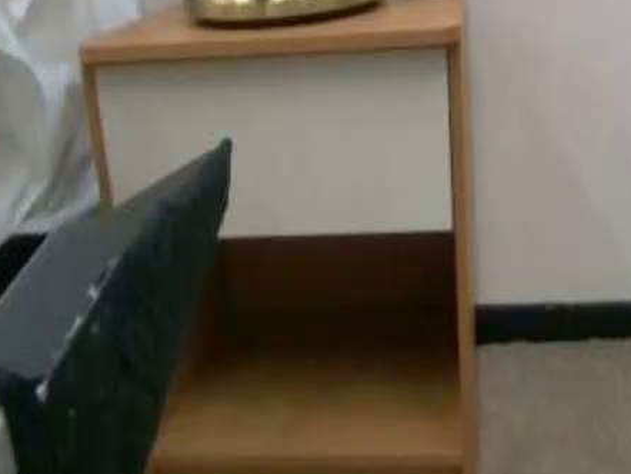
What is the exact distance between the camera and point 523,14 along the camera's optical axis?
37.61 inches

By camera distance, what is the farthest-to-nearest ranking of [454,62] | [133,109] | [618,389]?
[618,389] > [133,109] > [454,62]

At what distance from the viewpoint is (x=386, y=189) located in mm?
720

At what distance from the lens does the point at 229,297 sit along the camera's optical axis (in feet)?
3.752

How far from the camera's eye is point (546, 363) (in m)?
1.027

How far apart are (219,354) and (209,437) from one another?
0.506ft

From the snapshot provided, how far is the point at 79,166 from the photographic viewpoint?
0.825m

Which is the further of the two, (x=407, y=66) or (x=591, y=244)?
(x=591, y=244)

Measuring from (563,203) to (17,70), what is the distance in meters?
0.745

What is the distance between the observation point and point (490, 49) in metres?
0.979

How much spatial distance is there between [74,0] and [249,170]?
1.032ft

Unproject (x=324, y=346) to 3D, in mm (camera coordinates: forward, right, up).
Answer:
(1020, 18, -116)

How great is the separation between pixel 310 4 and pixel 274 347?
0.428 metres

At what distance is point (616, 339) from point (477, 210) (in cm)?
27.0

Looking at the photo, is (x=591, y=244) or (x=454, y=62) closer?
(x=454, y=62)

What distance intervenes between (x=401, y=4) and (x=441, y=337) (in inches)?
14.66

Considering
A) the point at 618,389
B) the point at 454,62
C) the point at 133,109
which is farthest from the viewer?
the point at 618,389

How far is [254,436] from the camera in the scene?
0.887m

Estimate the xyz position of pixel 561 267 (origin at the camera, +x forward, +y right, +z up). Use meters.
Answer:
(1.036, 0.381, -0.037)

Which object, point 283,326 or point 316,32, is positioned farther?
point 283,326

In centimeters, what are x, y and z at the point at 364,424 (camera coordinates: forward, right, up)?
(86.8, 6.4, -17.2)

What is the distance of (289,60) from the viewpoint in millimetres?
704

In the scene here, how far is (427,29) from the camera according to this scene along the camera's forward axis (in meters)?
0.664
